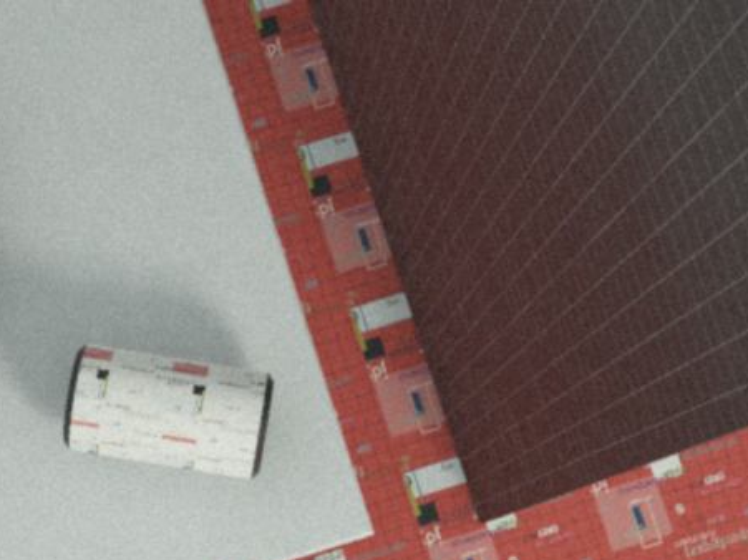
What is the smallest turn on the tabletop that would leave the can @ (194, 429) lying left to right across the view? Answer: ~9°
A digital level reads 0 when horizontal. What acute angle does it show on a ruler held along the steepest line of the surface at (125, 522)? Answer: ~0°
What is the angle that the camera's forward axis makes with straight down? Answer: ~11°
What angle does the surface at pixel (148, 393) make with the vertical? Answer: ~80°
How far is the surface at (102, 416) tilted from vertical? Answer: ~67°
